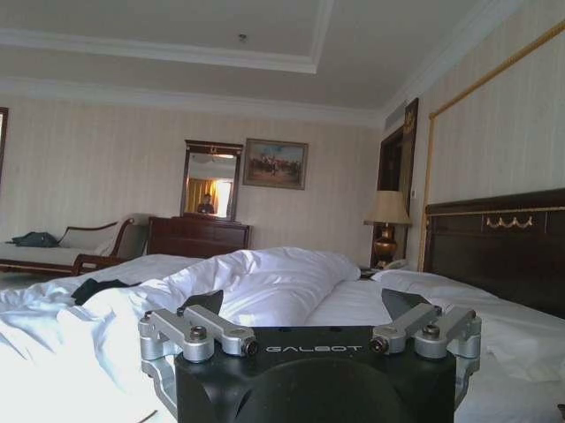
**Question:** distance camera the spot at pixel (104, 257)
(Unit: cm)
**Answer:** 250.7 centimetres or so.

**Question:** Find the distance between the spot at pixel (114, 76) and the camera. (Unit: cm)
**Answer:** It's roughly 412.5 centimetres from the lens.

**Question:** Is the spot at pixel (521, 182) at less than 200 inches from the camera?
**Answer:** Yes

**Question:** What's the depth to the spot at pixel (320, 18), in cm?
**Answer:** Close to 278.8 centimetres.

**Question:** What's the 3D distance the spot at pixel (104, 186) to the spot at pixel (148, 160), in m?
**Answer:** They're about 0.649 metres apart.

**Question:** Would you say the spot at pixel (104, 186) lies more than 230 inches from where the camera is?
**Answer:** No

